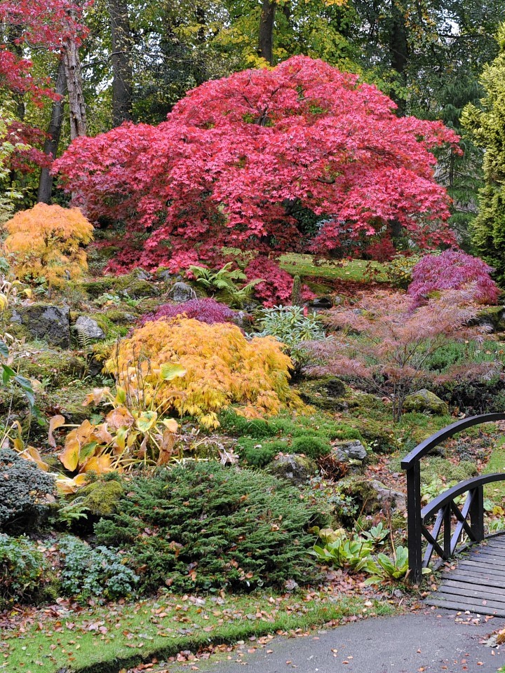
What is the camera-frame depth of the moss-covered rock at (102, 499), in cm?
635.9
